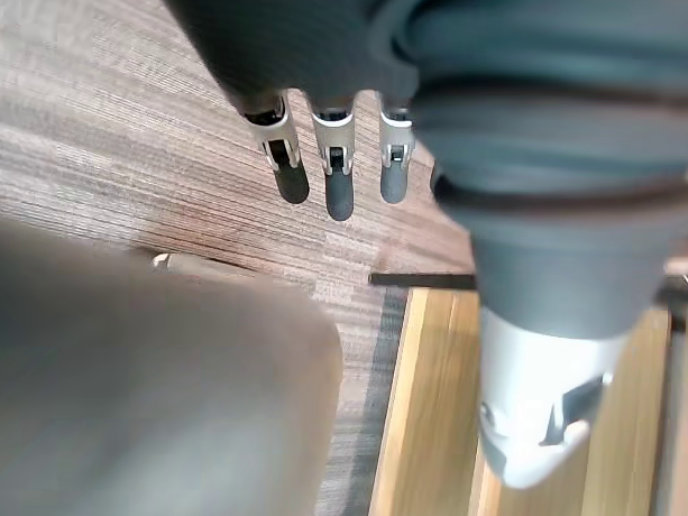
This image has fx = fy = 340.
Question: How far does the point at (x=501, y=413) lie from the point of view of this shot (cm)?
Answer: It's 7.0 centimeters away.

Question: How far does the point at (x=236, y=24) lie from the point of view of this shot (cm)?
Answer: It's 6.3 centimeters away.

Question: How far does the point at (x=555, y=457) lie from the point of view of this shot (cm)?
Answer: It's 7.1 centimeters away.

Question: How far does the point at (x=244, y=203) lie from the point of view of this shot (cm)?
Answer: It's 50.6 centimeters away.

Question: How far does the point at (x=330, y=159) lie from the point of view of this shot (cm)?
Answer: It's 14.2 centimeters away.

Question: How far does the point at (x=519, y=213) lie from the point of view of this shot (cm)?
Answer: It's 5.4 centimeters away.

